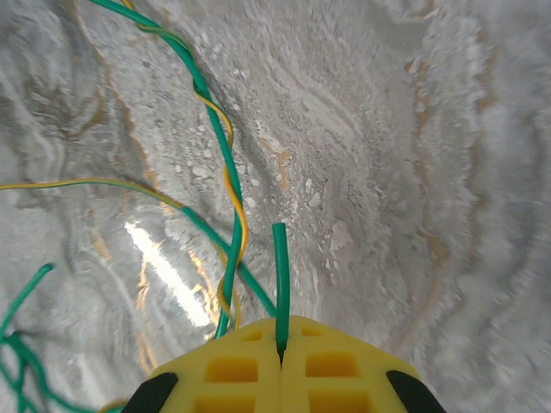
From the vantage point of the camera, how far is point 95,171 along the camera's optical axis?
5.37 inches

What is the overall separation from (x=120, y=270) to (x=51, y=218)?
0.126 ft

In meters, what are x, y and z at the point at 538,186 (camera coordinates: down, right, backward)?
(-0.007, 0.085, -0.108)

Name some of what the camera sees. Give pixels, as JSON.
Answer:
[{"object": "green wire", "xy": [281, 275]}]

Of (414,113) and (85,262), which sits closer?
(414,113)

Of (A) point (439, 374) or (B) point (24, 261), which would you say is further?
(B) point (24, 261)

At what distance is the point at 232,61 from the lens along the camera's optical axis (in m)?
0.121

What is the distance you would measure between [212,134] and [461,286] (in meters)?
0.104

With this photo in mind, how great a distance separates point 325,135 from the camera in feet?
0.387

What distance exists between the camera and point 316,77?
0.116 meters

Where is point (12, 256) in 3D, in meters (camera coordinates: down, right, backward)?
(0.022, -0.118, -0.149)

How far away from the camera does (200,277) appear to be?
0.133 metres

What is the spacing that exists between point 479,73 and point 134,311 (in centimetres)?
15.6

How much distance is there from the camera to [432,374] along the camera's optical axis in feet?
0.397

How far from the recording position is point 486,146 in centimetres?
10.9

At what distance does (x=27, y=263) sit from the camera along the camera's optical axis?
0.148 meters

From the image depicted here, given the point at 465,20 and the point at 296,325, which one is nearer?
the point at 296,325
